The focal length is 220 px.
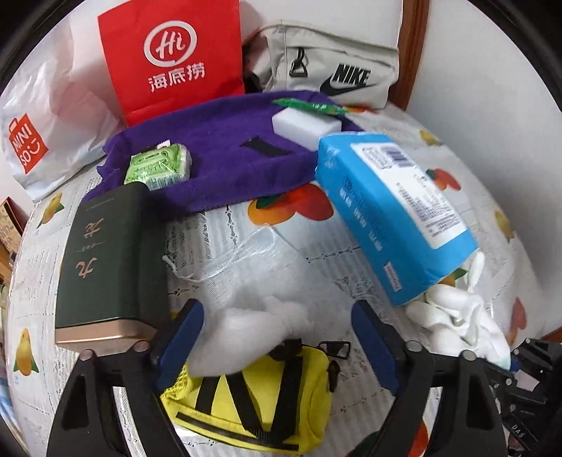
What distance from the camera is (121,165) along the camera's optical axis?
218 mm

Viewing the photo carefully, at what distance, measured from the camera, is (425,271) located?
4.41 inches

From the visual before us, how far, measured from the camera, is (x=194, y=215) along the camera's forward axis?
196mm

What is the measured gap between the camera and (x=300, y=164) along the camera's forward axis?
19.7 cm

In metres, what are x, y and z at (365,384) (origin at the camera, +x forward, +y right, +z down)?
(0.121, 0.062, 0.100)

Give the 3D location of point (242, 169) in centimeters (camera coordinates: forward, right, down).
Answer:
(18.0, -3.0, -6.5)

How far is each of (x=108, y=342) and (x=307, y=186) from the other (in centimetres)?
21.7

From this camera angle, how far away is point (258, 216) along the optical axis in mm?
197

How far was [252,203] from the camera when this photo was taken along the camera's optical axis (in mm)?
204

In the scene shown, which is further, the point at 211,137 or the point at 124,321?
the point at 211,137

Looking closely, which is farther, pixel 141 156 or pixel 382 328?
pixel 141 156

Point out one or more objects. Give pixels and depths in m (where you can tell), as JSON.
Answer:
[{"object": "yellow pouch", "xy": [253, 397], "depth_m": 0.104}, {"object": "white sponge block", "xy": [306, 123], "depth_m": 0.235}, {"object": "red paper bag", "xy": [172, 60]}, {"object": "blue tissue pack", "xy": [397, 214], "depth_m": 0.131}, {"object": "dark green box", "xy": [109, 260], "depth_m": 0.100}, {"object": "white mesh drawstring pouch", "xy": [253, 281]}]

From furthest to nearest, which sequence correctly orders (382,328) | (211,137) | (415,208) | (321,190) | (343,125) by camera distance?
(211,137) → (343,125) → (321,190) → (415,208) → (382,328)

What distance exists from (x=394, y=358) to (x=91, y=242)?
178 mm

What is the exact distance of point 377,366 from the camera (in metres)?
0.071

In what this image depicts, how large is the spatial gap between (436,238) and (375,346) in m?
0.096

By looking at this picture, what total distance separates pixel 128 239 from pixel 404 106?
771 millimetres

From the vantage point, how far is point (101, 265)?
98 millimetres
